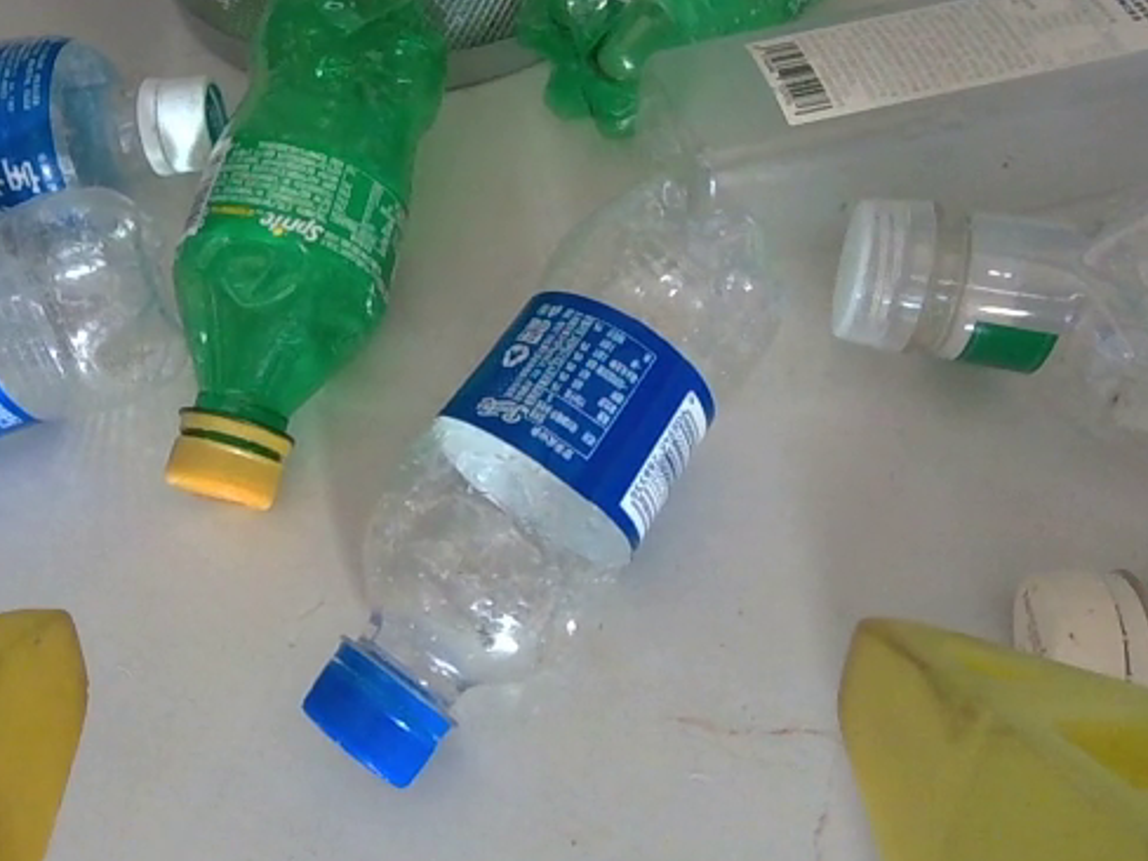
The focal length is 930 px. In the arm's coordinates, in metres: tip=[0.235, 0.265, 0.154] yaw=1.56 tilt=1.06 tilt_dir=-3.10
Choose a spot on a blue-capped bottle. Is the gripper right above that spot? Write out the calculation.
Blue-capped bottle: pixel (528, 485)
Going straight down, the gripper lands at: (516, 822)
Gap right in the picture ~ 0.005 m
Gap up in the picture ~ 0.059 m
Picture right, in the arm's axes = (cos(yaw), sin(yaw)) = (cos(1.56), sin(1.56)) = (0.011, 1.000)
Picture up, in the arm's axes = (-sin(yaw), cos(yaw)) = (-1.000, 0.011)
Move = gap right * picture right + gap up * picture up = 0.005 * (0.011, 1.000) + 0.059 * (-1.000, 0.011) = (-0.059, 0.006) m
Target = tip + move = (0.235, 0.265) + (-0.059, 0.006) = (0.176, 0.271) m
Length of the move = sqrt((-0.059)**2 + 0.006**2) = 0.059 m
Lined up (within 0.02 m)? 0.059 >= 0.02, so no
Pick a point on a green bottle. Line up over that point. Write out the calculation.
Green bottle: pixel (304, 215)
Going straight down, the gripper lands at: (516, 822)
Gap right in the picture ~ -0.050 m
Gap up in the picture ~ 0.136 m
Picture right, in the arm's axes = (cos(yaw), sin(yaw)) = (cos(1.56), sin(1.56)) = (0.011, 1.000)
Picture up, in the arm's axes = (-sin(yaw), cos(yaw)) = (-1.000, 0.011)
Move = gap right * picture right + gap up * picture up = -0.050 * (0.011, 1.000) + 0.136 * (-1.000, 0.011) = (-0.137, -0.049) m
Target = tip + move = (0.235, 0.265) + (-0.137, -0.049) = (0.098, 0.216) m
Length of the move = sqrt((-0.137)**2 + (-0.049)**2) = 0.145 m
Already lined up (within 0.02 m)? 0.145 >= 0.02, so no
